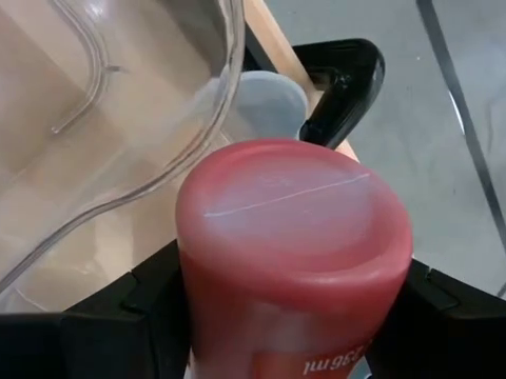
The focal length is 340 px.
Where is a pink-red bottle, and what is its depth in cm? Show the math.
Pixel: (295, 232)
Edge pixels: (181, 259), (410, 259)
Span in the image = 410 − 181 = 229 px
True span ≈ 4.3 cm
Depth = focal length × true span / span in the image = 340 × 4.3 / 229 = 6.4 cm
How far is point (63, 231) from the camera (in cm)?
15.6
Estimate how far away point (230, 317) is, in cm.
6.2
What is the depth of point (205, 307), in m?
0.07
